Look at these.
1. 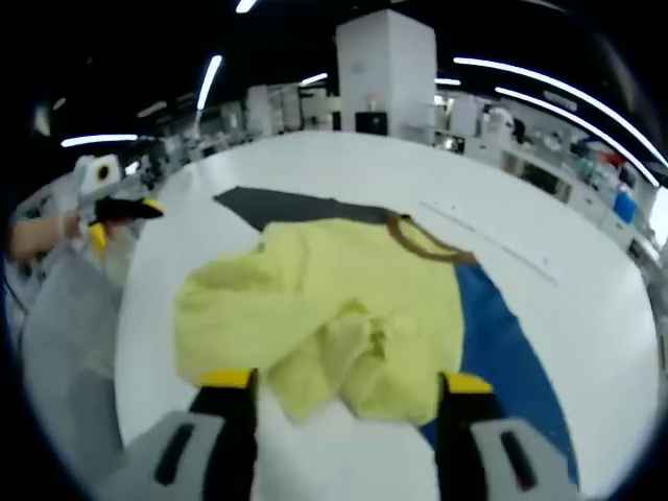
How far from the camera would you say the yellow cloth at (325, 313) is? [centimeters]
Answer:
18.8
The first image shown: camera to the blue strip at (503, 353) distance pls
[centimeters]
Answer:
15.6
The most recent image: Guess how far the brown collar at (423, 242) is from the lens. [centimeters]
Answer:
27.7
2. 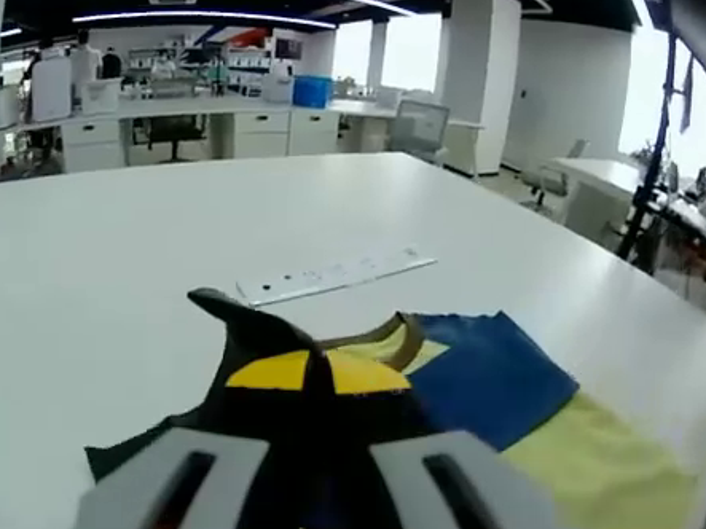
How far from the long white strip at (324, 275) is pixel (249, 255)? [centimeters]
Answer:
11.1
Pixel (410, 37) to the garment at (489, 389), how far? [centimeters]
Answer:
622.2
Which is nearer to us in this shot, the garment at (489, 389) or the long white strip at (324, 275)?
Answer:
garment
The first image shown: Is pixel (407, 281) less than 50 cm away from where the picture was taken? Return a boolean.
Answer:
True
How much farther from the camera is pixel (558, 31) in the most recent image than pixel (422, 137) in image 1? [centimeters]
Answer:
90.3
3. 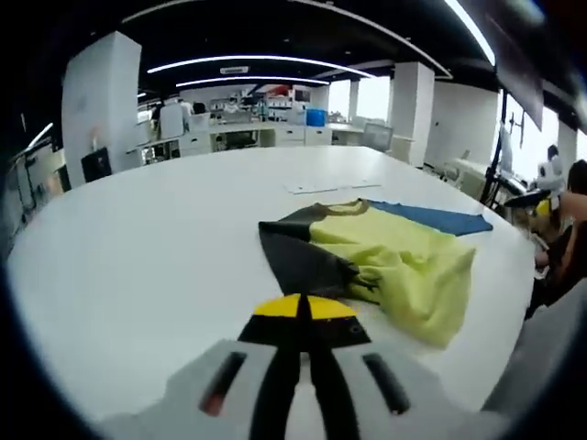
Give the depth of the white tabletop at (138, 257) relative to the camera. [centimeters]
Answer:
25.8
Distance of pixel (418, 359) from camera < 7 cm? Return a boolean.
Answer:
False
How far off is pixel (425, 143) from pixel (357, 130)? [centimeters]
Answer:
229.4
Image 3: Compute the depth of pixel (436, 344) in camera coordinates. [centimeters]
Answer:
15.5
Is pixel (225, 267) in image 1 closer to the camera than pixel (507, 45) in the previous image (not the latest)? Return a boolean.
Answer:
True
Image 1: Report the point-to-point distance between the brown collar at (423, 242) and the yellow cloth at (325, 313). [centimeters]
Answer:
16.8
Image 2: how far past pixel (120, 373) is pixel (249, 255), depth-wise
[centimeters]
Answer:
21.3
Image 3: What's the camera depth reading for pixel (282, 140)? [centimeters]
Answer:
230.2
